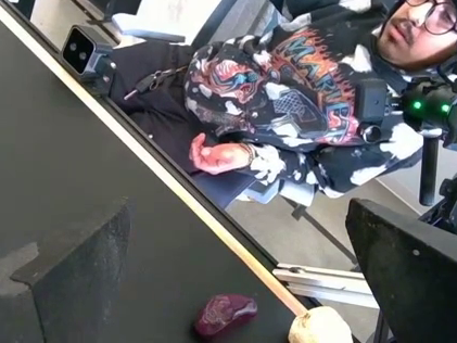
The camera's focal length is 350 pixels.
How far forward along the tool axis does the garlic bulb sit relative to the gripper's fingertips? 102 mm
How far forward along the tool axis does the purple eggplant sit relative to the gripper's fingertips? 102 mm
The garlic bulb on the left side of the tool? Answer yes or no. No
wrist view, fingers at the purple eggplant, up or down? Down
